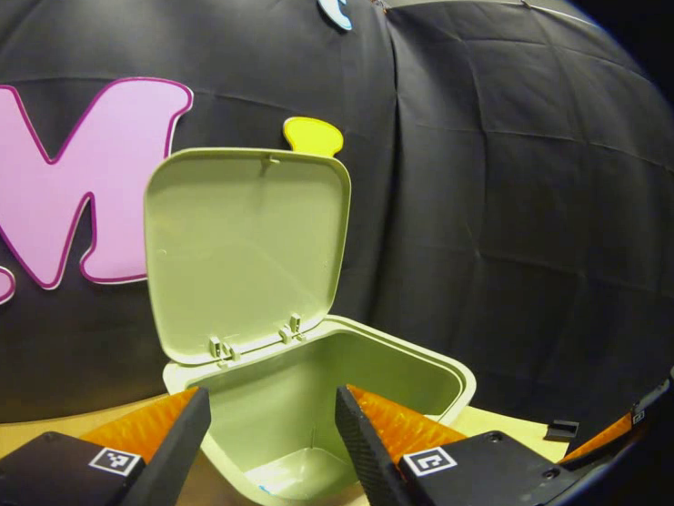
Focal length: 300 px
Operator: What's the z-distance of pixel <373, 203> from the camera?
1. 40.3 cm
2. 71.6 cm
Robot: 2
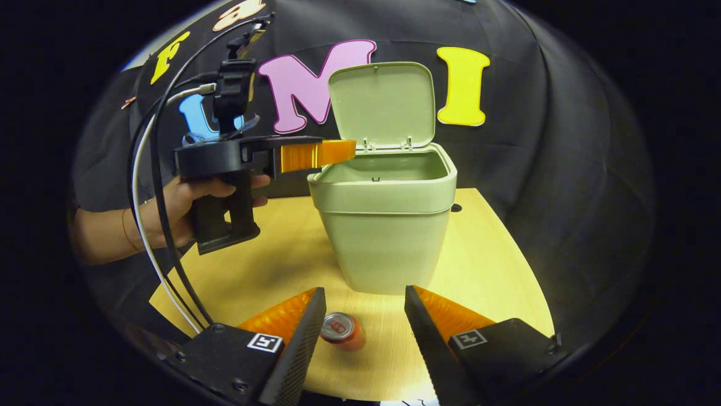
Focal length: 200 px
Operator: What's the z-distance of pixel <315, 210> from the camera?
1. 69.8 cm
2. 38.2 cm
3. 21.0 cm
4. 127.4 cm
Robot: 1
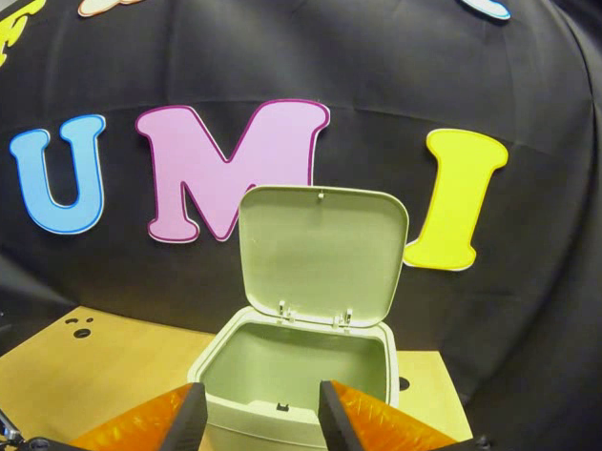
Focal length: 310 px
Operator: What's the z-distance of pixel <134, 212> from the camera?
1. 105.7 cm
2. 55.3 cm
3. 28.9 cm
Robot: 2
